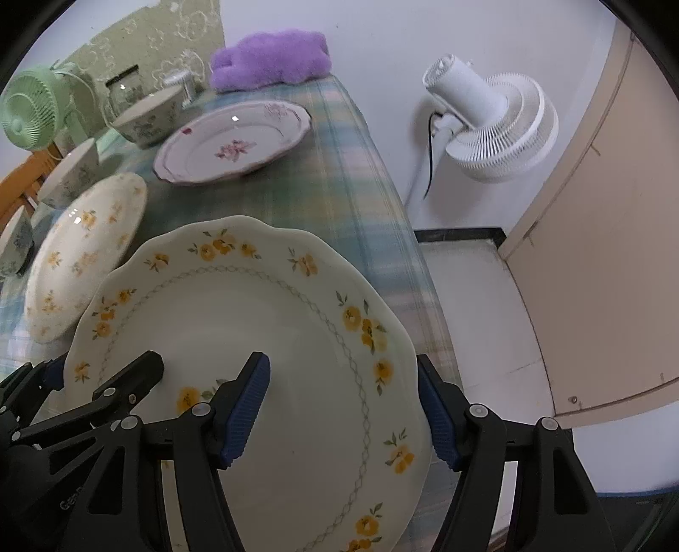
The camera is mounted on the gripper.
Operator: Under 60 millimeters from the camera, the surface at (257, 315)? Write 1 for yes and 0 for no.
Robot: 0
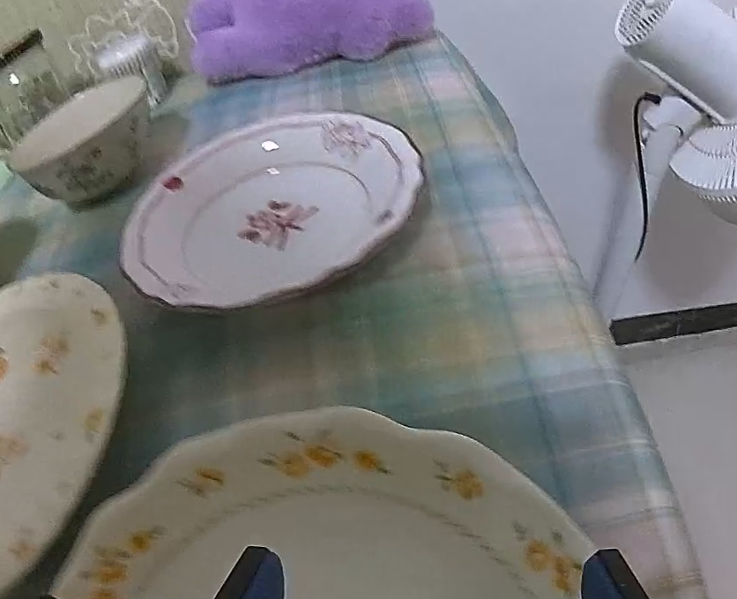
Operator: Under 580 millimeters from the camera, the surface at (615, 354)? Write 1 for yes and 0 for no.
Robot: 1
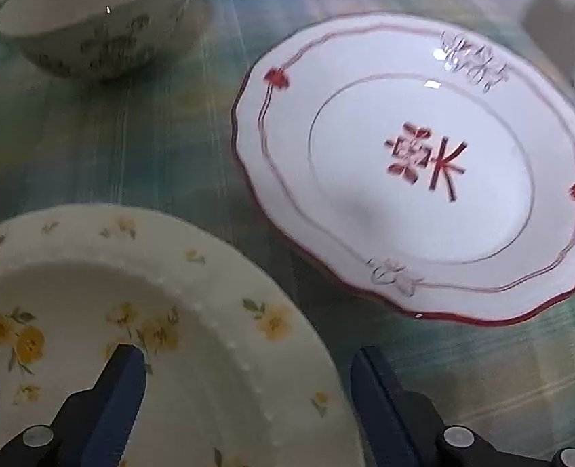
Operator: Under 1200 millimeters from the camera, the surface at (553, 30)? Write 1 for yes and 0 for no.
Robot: 1
